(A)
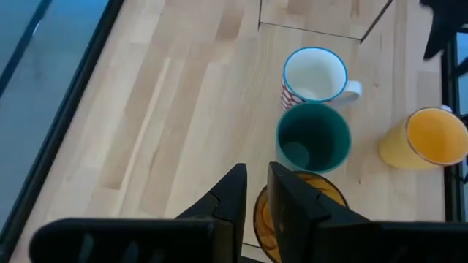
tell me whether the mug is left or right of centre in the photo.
Right.
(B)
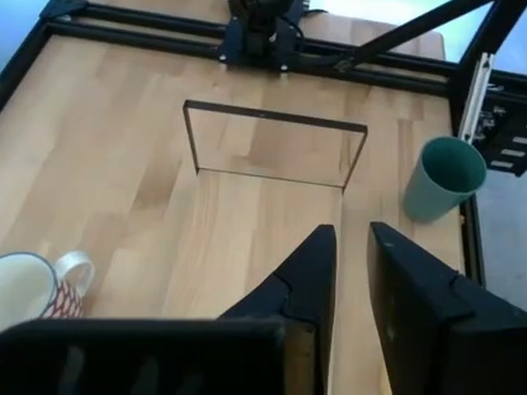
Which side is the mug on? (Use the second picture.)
Left.
